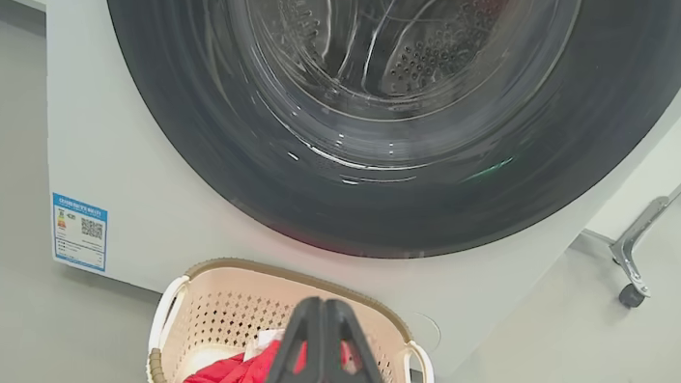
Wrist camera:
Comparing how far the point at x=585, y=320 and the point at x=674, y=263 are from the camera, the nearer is the point at x=585, y=320.
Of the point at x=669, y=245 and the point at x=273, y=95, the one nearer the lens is the point at x=273, y=95.
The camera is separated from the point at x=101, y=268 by 54.9 cm.
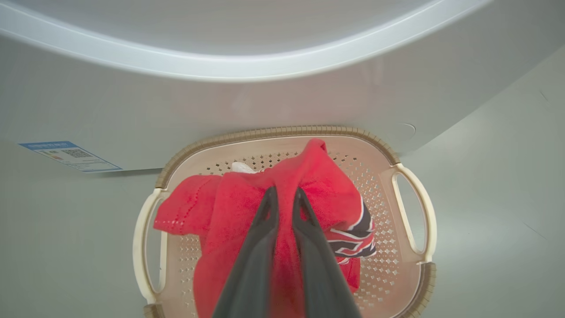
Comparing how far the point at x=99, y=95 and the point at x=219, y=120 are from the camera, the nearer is the point at x=99, y=95.
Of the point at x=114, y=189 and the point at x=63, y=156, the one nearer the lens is the point at x=63, y=156.
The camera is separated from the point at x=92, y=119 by 19.0 cm.
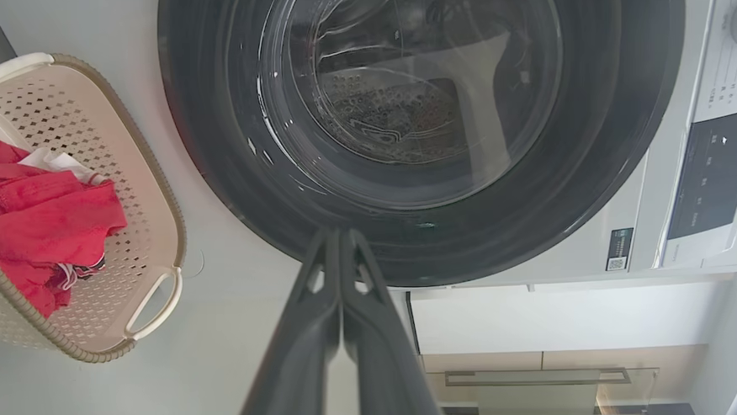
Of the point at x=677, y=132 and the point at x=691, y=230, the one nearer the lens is the point at x=677, y=132.
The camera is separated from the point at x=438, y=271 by 41.2 cm.
